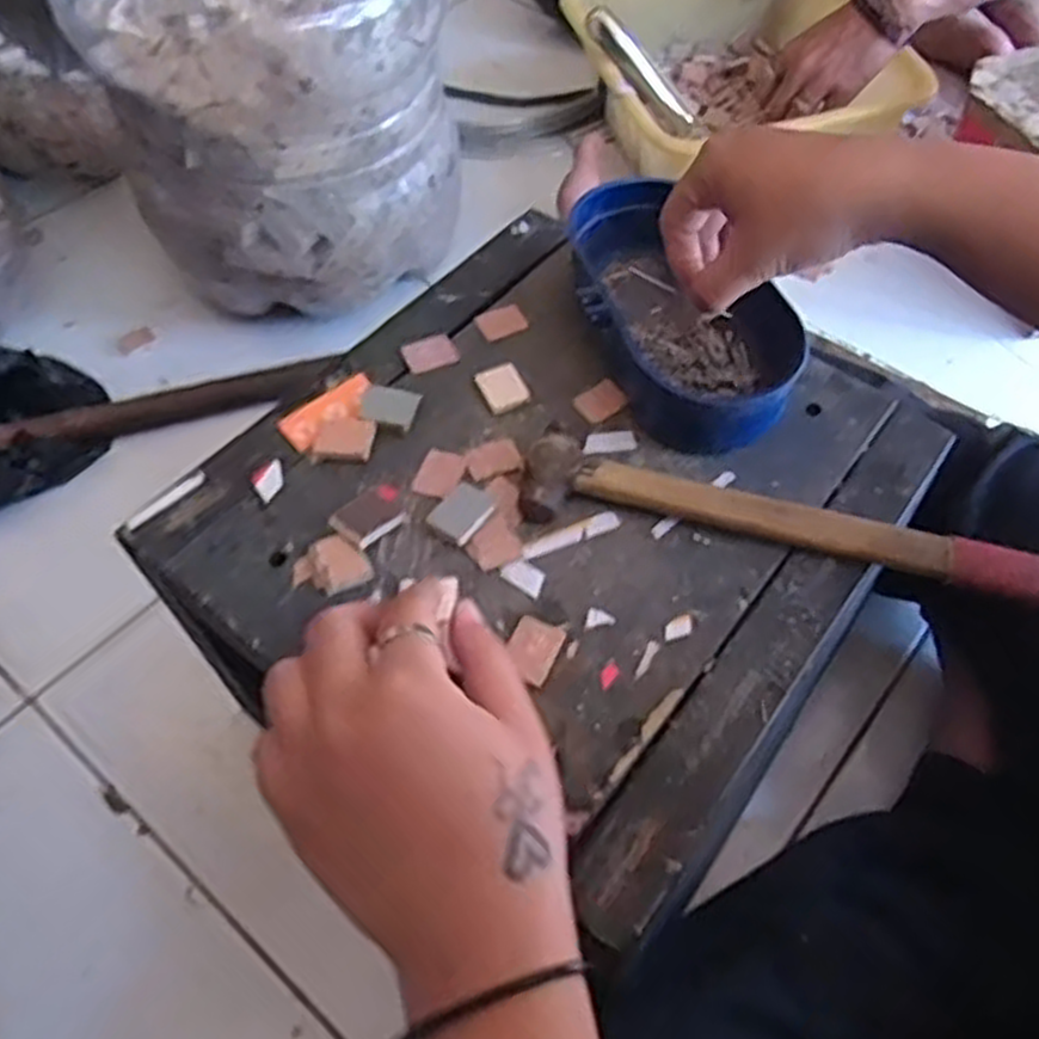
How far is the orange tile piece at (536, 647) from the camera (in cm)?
37.5
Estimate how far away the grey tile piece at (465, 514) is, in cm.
40.9
